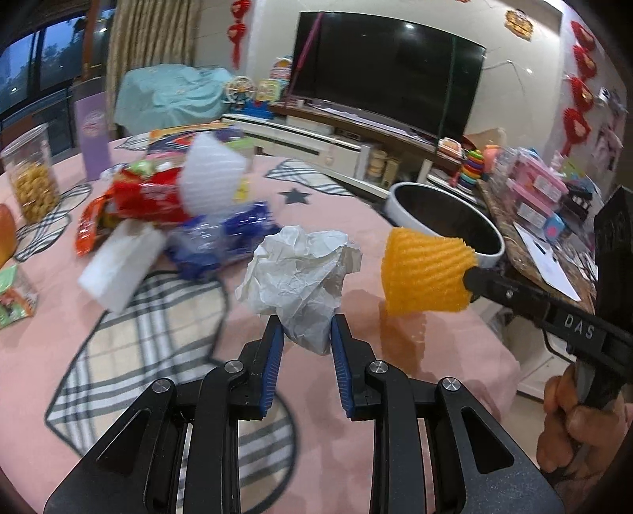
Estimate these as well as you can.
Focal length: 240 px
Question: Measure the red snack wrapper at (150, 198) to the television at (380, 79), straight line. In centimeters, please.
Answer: Approximately 145.5 centimeters.

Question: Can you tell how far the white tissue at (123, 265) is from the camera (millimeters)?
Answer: Depth: 142 millimeters.

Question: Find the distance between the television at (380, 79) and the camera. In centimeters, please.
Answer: It's 107.1 centimeters away.

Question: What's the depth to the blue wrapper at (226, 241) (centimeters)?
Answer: 18.3 centimeters or so.

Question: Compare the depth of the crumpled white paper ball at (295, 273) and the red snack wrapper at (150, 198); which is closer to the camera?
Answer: The crumpled white paper ball is nearer the lens.

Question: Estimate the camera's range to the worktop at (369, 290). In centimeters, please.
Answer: It's about 21.2 centimeters away.

